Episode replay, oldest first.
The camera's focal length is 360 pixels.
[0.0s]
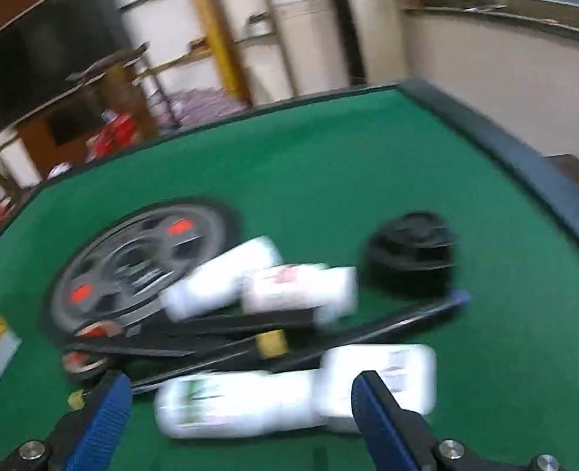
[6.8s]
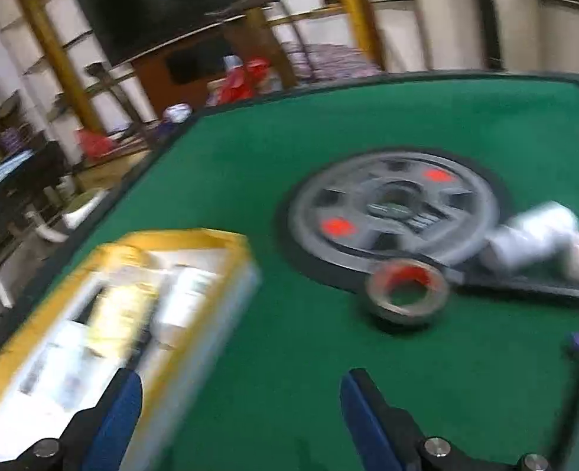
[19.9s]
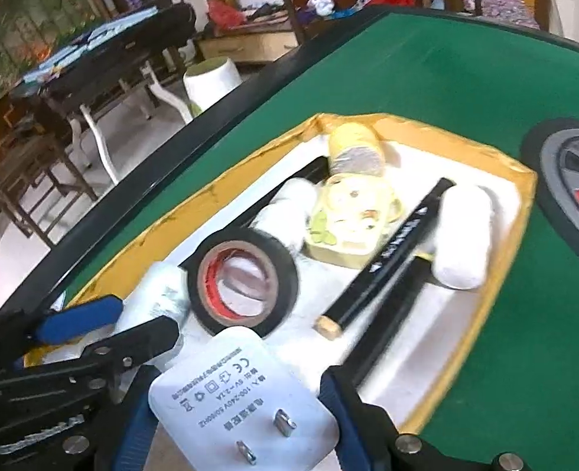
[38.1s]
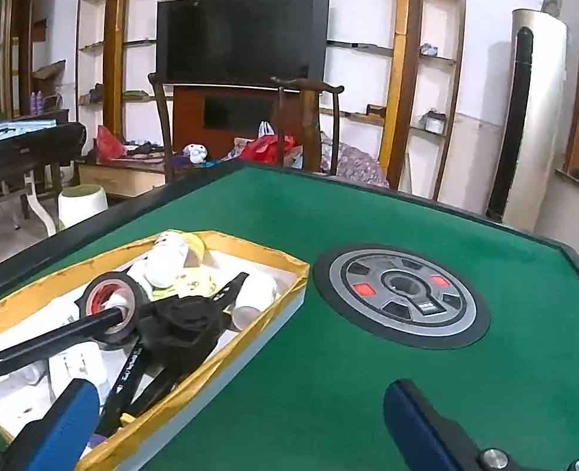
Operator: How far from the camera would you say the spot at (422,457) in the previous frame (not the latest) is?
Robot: 0.06 m
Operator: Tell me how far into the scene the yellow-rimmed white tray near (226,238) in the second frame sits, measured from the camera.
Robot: 0.28 m
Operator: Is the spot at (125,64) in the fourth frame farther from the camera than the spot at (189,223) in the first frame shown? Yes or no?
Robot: yes
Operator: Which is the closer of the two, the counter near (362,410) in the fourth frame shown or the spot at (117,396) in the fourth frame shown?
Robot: the spot at (117,396) in the fourth frame shown
